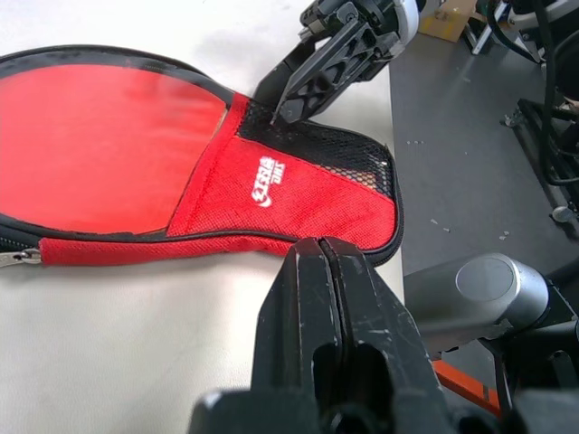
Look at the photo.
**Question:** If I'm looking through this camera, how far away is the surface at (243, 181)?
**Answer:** 204 mm

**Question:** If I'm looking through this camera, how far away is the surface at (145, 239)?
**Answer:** 170 mm

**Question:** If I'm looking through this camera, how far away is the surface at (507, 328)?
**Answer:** 350 mm

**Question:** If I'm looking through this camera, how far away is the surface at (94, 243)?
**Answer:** 163 mm

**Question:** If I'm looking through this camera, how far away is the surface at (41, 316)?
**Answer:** 157 mm

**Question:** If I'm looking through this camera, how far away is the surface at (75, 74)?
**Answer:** 227 mm

